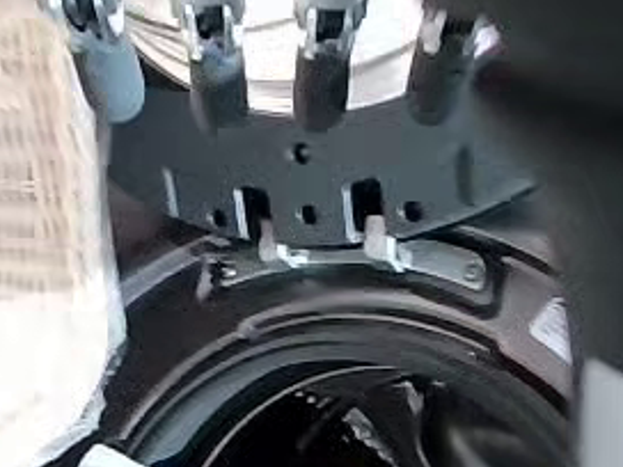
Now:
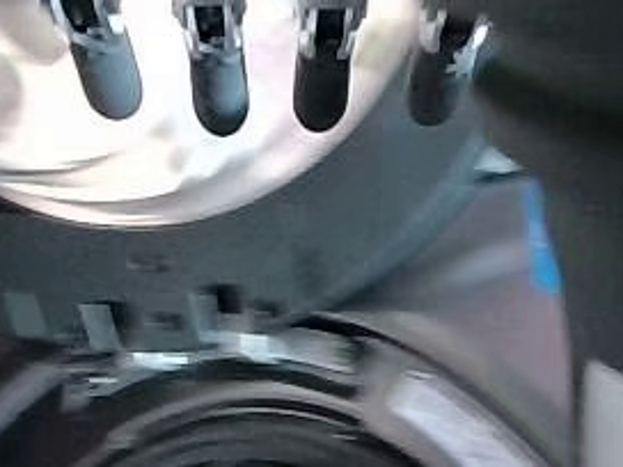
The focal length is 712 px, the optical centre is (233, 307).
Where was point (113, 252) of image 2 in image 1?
[267, 137]
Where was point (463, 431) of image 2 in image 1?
hidden
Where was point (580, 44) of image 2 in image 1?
on the gripper
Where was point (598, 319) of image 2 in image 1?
on the gripper
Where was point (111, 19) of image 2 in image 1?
on the gripper
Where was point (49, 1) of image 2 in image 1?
on the gripper
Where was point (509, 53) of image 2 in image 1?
on the gripper
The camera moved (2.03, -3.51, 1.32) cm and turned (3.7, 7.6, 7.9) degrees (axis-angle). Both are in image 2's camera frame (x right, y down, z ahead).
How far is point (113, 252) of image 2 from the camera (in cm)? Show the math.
In image 1: (267, 137)
Lens distortion: small
With the camera's turn undone = (267, 137) rotated by (-3.7, -7.6, -7.9) degrees = (152, 188)
Parallax in y = 188 - 252 = -64 px
Pixels from centre = 188 - 307 = -119 px
Depth = (focal length * move down - pixels from centre * move ahead) / parallax = (712 * (-3.51) - (-119) * 1.32) / (-64) = (-2499.12 - (-157.08)) / (-64) = -2342.04 / (-64) = 36.6 cm
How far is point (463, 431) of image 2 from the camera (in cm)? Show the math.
In image 1: hidden, so can't triangulate
Depth: about 35.5 cm
